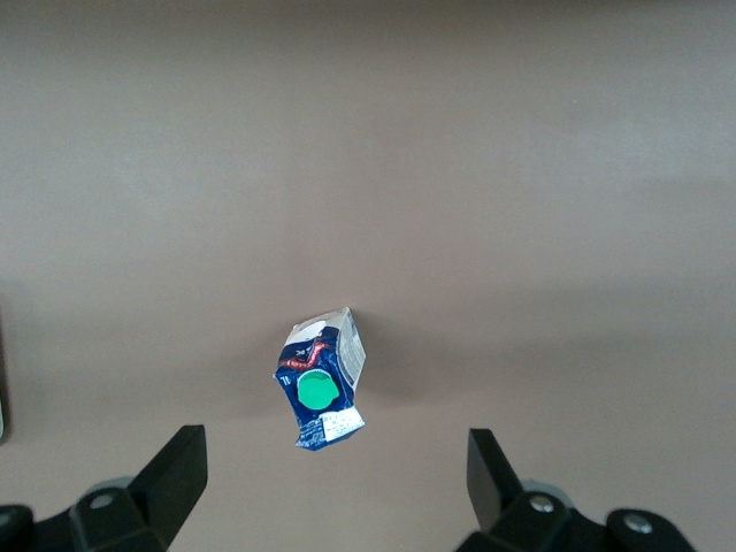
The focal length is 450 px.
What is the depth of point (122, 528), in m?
0.10
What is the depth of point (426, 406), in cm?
58.3
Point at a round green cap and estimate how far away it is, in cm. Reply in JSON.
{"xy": [317, 391], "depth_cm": 37.8}
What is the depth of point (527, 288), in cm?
56.3
